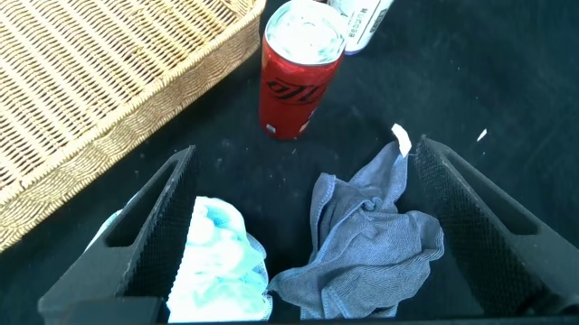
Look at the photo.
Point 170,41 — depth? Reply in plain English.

Its depth is about 329 mm.

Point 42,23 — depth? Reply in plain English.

Its depth is about 311 mm.

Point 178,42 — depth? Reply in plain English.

Its depth is about 330 mm.

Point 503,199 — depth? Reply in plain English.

Its depth is about 82 mm.

